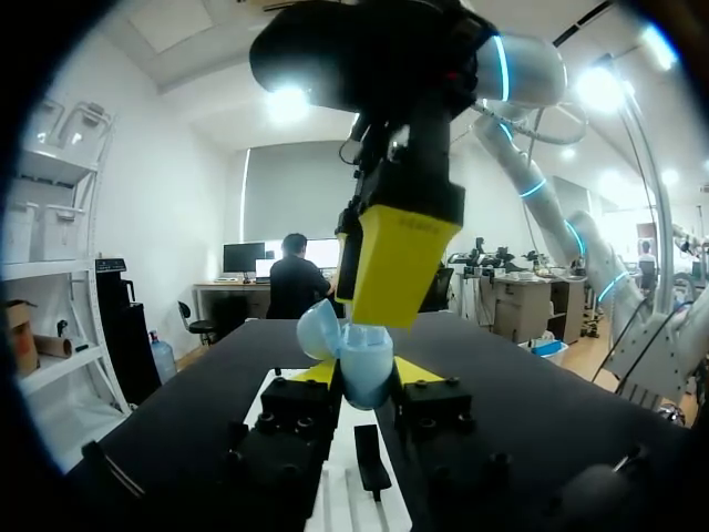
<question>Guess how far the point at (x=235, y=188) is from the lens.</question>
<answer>Roughly 2.56 meters.</answer>
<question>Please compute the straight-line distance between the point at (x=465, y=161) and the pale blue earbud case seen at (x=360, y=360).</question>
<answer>Roughly 3.38 meters.</answer>
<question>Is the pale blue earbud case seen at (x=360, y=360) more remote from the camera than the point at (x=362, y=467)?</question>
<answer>No.</answer>
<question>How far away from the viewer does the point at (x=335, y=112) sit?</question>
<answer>Roughly 2.01 meters.</answer>
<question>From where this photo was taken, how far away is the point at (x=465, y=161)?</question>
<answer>Roughly 2.75 meters.</answer>
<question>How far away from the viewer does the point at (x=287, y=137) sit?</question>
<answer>Roughly 2.43 meters.</answer>
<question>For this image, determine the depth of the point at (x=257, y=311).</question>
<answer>Roughly 2.55 meters.</answer>
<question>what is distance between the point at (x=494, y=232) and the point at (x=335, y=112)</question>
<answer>Roughly 2.47 meters.</answer>
